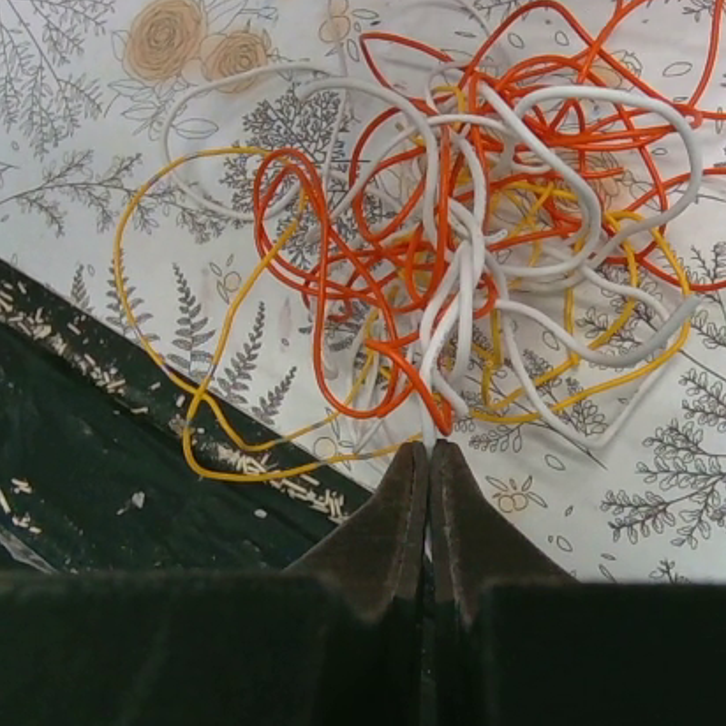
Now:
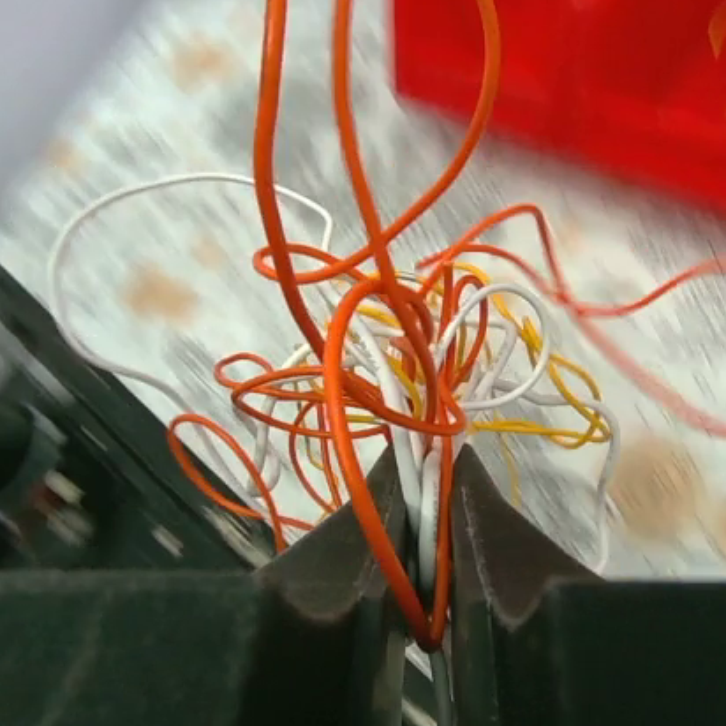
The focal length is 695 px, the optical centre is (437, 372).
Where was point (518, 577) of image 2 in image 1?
on the gripper
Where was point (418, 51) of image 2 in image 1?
out of view
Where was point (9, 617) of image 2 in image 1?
on the gripper
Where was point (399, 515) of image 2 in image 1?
on the gripper
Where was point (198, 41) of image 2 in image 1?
out of view
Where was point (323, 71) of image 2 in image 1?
out of view
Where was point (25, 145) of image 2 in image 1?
out of view
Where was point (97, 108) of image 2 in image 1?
out of view
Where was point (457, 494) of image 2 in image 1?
on the gripper
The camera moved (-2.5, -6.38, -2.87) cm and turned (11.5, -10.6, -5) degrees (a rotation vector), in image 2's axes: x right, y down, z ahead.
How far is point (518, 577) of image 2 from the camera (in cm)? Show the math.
Match in image 1: it moves with the camera, so can't triangulate
Depth by eye: about 7.8 cm
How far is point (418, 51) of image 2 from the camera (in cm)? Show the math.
Match in image 1: out of view, so can't triangulate
Depth by eye: about 35.2 cm
